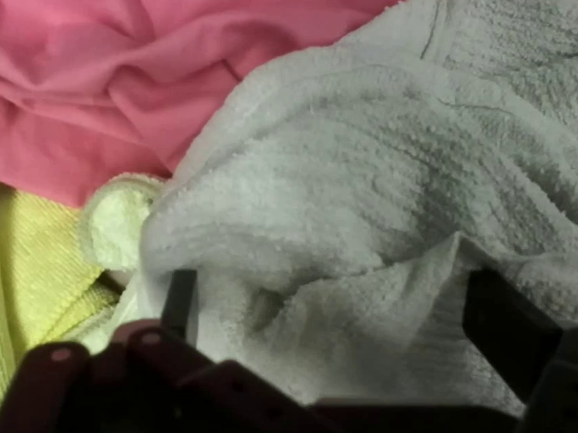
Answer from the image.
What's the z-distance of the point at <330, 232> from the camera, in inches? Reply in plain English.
The distance between the lens and the point at <330, 232> is 6 inches.

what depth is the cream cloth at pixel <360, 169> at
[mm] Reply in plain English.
The camera is separated from the cream cloth at pixel <360, 169> by 152 millimeters.

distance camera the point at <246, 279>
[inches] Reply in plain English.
Relative to the camera, the point at <246, 279> sits at a depth of 6 inches.

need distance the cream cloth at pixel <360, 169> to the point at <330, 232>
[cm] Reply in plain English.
The straight-line distance between the cream cloth at pixel <360, 169> and the point at <330, 232> is 2 centimeters.

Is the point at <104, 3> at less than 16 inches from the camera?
Yes.

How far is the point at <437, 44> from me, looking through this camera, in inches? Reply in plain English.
The point at <437, 44> appears at a camera distance of 8 inches.

